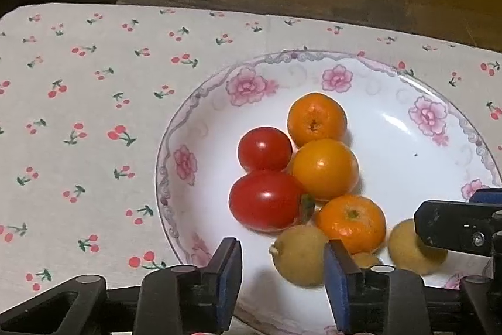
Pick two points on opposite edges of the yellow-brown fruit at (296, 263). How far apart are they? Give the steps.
Physical size ≈ 2.8 cm
Edges: (294, 285), (301, 225)
Size in the image = √((301 - 294)² + (285 - 225)²) = 60 px
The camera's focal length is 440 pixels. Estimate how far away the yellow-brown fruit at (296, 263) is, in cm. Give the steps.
Distance = focal length · physical size / size in the image = 440 · 2.8 / 60 = 20.5 cm
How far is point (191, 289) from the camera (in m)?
0.108
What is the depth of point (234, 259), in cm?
13.3
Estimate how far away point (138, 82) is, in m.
0.290
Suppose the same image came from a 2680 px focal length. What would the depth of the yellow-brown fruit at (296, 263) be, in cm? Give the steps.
Distance = focal length · physical size / size in the image = 2680 · 2.8 / 60 = 125.1 cm
